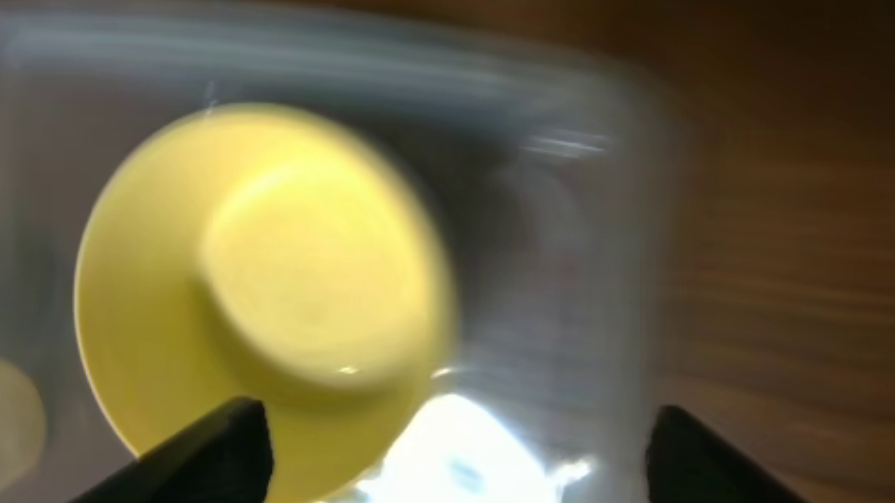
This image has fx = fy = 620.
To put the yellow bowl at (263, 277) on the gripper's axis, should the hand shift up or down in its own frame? down
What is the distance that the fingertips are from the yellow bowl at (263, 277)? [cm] 13.8
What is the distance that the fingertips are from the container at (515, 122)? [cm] 14.6
